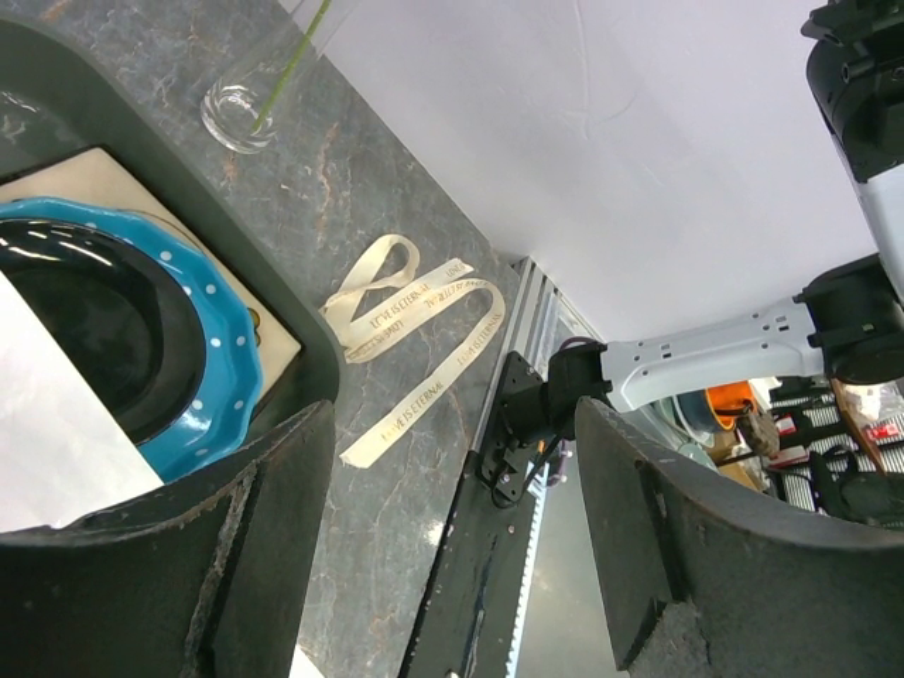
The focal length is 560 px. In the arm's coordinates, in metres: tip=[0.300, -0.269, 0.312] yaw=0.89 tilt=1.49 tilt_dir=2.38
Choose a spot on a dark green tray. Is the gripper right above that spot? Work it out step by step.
Dark green tray: pixel (82, 112)
Spot straight below the gripper: (118, 570)
Error right in the image ≈ -0.124 m
Error up in the image ≈ 0.292 m
Image right, in the arm's axes = (cos(yaw), sin(yaw)) = (cos(0.89), sin(0.89)) = (0.629, 0.777)
Image up, in the arm's axes = (-sin(yaw), cos(yaw)) = (-0.777, 0.629)
Move = error right × image right + error up × image up = -0.124 × (0.629, 0.777) + 0.292 × (-0.777, 0.629) = (-0.305, 0.087) m
Target = tip + move = (0.300, -0.269) + (-0.305, 0.087) = (-0.005, -0.182) m
Length of the move = √((-0.305)² + 0.087²) = 0.317 m
Lined up (within 0.02 m)? 0.317 ≥ 0.02, so no
